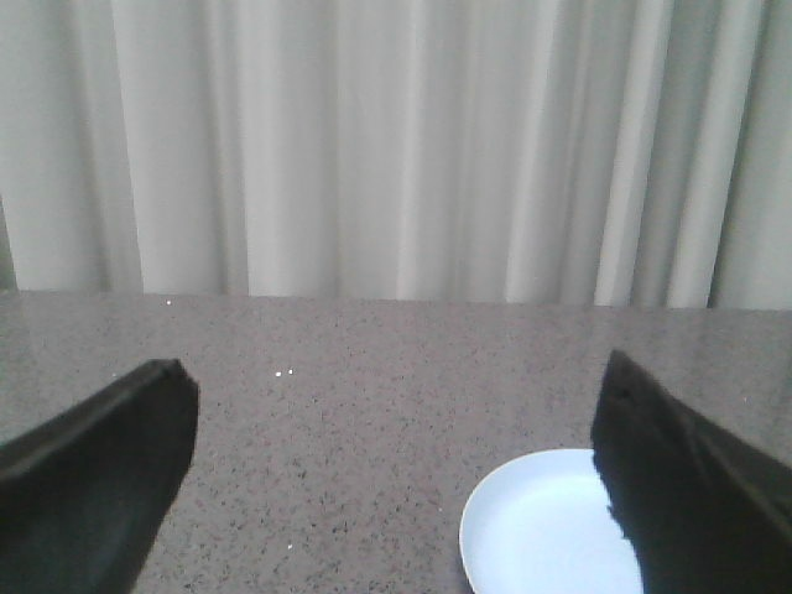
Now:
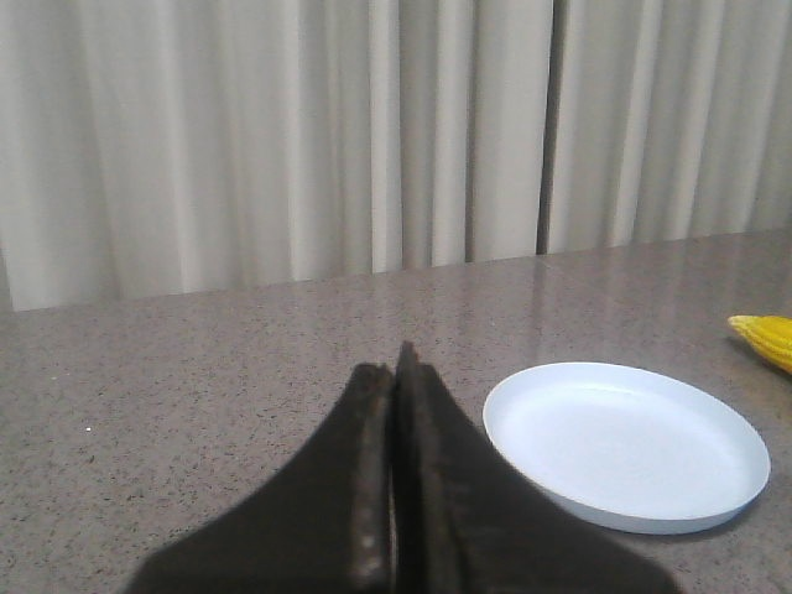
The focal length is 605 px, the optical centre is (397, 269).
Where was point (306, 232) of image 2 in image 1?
[527, 253]
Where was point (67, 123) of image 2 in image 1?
[315, 127]
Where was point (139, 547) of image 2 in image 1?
[340, 591]
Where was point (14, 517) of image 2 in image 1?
[232, 523]
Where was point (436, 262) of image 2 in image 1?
[672, 304]
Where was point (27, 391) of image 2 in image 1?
[255, 384]
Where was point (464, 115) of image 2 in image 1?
[734, 138]
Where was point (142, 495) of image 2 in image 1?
[346, 530]
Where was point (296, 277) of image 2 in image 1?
[509, 299]
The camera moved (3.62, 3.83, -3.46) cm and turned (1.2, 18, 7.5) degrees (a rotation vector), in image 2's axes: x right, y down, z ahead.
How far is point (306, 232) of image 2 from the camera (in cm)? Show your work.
In image 1: (527, 253)
Lens distortion: small
Without the rotation = (527, 253) rotated by (-1.2, -18, -7.5) degrees = (333, 262)
Disparity in y = 262 − 232 = 30 px
Pixels from centre = 262 − 269 = -7 px
Depth = (focal length × move down − pixels from centre × move ahead) ÷ disparity = (605 × 3.83 − (-7) × (-3.46)) ÷ 30 = (2317.15 − 24.22) ÷ 30 = 2292.93 ÷ 30 = 76.4 cm
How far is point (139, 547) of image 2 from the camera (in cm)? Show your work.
In image 1: (340, 591)
Lens distortion: small
Without the rotation = (340, 591) rotated by (-1.2, -18, -7.5) degrees = (183, 650)
Disparity in y = 650 − 547 = 103 px
Pixels from centre = 650 − 269 = 381 px
Depth = (focal length × move down − pixels from centre × move ahead) ÷ disparity = (605 × 3.83 − 381 × (-3.46)) ÷ 103 = (2317.15 − (-1318.26)) ÷ 103 = 3635.41 ÷ 103 = 35.3 cm
